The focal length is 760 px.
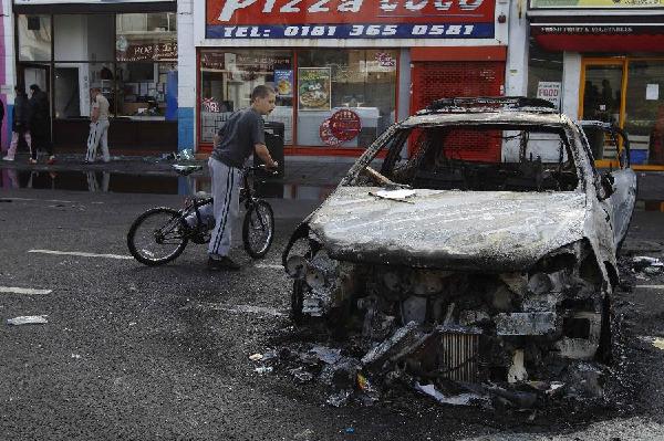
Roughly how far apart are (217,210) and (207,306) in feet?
4.90

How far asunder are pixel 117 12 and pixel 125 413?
17413 millimetres

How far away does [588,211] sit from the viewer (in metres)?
4.93

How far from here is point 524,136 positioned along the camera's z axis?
7.39 meters

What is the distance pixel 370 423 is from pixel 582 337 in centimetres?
133

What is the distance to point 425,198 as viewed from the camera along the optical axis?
17.6 feet

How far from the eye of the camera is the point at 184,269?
7547 millimetres

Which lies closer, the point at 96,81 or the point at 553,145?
the point at 553,145

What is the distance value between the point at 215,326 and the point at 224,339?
324 mm

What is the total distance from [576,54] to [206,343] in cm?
1452

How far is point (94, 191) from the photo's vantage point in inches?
535

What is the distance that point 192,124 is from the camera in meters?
19.5

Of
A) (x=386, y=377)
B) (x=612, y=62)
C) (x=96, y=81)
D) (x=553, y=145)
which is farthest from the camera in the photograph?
(x=96, y=81)

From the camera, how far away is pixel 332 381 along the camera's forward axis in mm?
4430

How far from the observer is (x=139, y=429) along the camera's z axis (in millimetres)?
3889

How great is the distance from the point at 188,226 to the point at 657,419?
16.1ft

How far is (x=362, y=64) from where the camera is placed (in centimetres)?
1853

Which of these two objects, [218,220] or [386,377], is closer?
[386,377]

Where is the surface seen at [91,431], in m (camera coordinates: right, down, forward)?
(-1.22, 1.07, 3.85)

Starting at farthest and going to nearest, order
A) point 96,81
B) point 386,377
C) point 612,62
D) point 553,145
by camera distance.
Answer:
1. point 96,81
2. point 612,62
3. point 553,145
4. point 386,377

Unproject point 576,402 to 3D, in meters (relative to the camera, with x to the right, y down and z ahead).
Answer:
(1.34, 1.00, 4.16)

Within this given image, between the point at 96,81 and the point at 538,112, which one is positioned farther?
the point at 96,81

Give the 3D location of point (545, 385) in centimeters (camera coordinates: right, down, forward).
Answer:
(117, 91, 418)
